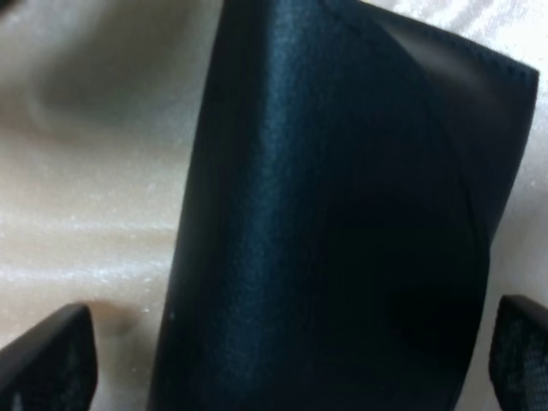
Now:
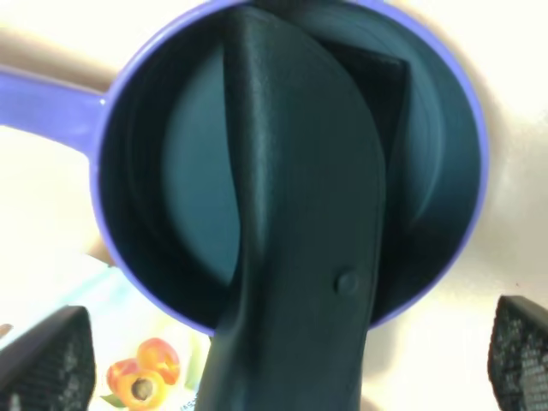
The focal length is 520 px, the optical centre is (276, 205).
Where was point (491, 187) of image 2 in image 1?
out of view
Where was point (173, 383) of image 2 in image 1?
out of view
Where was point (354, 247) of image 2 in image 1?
out of view
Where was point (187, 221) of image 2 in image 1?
out of view
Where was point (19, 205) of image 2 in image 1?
out of view
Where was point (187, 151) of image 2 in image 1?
out of view
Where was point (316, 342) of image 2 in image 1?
out of view
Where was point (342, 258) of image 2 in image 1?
out of view
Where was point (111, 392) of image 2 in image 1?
out of view
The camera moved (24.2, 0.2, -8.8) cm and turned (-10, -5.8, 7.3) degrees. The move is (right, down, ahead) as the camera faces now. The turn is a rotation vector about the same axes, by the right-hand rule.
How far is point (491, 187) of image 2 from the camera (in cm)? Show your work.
Same point in image 1: out of view, so can't triangulate
Estimated depth ≈ 23.9 cm
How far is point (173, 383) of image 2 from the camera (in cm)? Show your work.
Same point in image 1: out of view, so can't triangulate
Estimated depth ≈ 24.9 cm
